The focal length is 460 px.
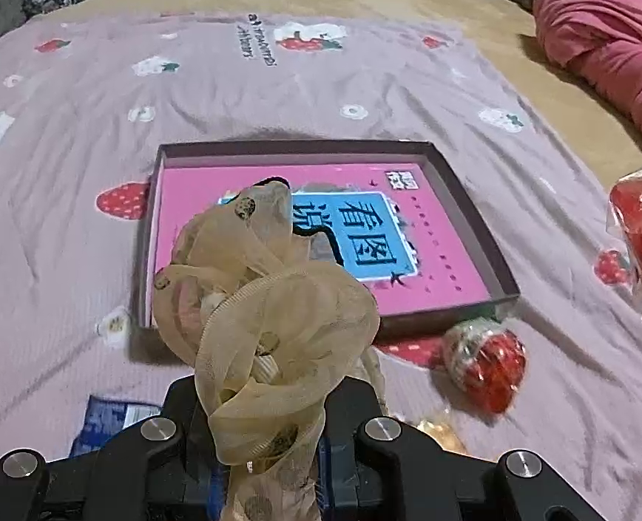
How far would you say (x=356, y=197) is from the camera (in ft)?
1.536

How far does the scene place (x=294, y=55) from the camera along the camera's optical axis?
0.694m

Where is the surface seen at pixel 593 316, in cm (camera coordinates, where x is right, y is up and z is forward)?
(26.6, -5.9, 38.6)

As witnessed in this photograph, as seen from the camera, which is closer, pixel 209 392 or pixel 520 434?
pixel 209 392

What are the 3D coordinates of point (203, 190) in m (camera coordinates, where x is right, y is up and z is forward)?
(-0.117, 0.070, 0.445)

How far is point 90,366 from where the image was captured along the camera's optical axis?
11.67 inches

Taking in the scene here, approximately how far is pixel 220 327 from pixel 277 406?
0.060 ft

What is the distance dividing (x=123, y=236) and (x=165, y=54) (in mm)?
410

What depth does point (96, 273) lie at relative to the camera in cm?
35.5

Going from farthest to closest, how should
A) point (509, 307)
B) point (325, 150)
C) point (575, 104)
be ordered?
point (575, 104) → point (325, 150) → point (509, 307)

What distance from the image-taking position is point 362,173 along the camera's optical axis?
1.631ft

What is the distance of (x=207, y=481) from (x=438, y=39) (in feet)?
3.142

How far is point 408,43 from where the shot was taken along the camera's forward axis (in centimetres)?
79.7

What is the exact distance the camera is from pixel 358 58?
0.710 meters

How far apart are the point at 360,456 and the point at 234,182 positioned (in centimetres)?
40.8

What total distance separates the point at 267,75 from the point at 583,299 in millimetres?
514

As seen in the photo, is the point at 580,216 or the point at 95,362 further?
the point at 580,216

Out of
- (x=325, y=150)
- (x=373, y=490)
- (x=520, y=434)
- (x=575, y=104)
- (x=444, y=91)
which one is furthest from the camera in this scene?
(x=575, y=104)

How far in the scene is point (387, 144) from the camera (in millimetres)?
503

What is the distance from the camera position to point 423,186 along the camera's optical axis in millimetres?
495

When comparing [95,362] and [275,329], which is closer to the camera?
[275,329]

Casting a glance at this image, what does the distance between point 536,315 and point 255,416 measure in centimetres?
36.4

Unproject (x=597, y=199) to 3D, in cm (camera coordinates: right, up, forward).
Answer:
(37.3, 7.2, 53.0)
